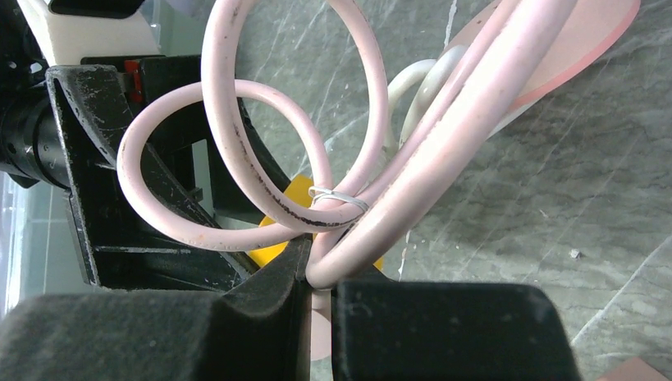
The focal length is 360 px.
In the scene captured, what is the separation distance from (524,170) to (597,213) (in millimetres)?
48

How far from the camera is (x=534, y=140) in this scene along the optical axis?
0.23 m

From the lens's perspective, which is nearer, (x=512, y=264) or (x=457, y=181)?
(x=512, y=264)

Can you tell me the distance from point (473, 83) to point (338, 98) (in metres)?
0.30

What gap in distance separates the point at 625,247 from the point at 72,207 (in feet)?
0.91

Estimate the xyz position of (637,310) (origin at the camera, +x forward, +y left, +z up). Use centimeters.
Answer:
(18.9, -16.5, -6.6)

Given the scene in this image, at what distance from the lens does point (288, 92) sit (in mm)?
413

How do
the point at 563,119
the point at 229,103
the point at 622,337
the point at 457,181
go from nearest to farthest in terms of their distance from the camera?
the point at 229,103 < the point at 622,337 < the point at 563,119 < the point at 457,181

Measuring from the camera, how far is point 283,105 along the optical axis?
14.2cm

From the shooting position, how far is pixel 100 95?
0.455 ft

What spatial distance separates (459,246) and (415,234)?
0.04 meters

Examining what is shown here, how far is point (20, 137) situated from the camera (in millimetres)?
187

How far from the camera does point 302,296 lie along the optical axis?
0.08m

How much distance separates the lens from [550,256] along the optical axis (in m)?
0.22

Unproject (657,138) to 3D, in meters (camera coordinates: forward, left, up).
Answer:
(0.187, -0.174, 0.028)

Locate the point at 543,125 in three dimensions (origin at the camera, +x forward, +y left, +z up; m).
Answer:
(0.226, -0.135, 0.042)

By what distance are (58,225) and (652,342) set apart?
20.09 inches

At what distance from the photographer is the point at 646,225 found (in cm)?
18.8

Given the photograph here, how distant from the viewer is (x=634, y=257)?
0.19 m

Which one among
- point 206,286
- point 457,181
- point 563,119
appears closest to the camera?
point 206,286

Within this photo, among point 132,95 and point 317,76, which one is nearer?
point 132,95

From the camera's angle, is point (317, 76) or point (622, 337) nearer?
point (622, 337)

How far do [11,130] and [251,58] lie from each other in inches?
12.65
